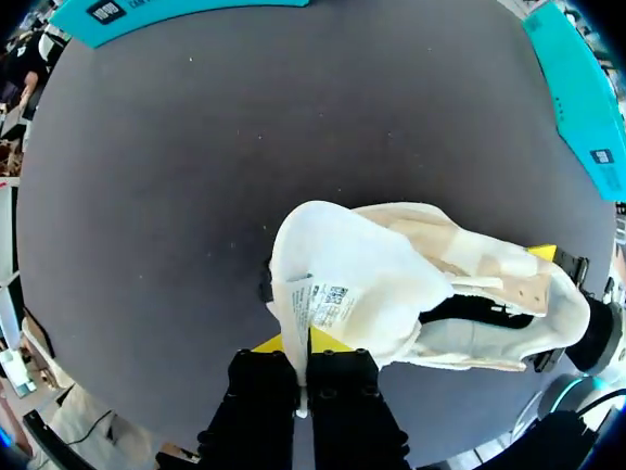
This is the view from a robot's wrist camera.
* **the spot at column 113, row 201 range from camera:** 7 inches
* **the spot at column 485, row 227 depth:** 7 inches
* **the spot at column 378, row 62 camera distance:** 6 inches
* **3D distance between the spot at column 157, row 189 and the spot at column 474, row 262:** 11 inches
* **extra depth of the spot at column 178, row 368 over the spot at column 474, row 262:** 1 inch
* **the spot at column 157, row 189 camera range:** 7 inches
